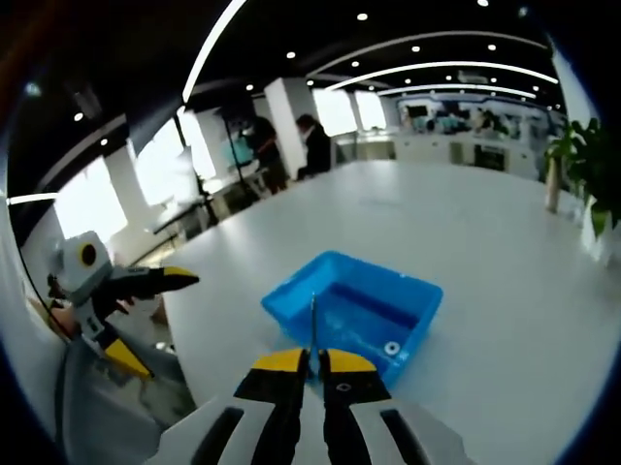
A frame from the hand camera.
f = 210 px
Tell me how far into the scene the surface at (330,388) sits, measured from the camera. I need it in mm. 64mm
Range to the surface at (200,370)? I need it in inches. 8.5in
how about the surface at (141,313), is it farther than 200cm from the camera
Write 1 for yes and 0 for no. 0
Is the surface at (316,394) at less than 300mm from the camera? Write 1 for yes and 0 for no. 1
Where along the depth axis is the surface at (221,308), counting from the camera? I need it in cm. 32.4cm
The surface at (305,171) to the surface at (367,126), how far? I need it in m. 4.586m
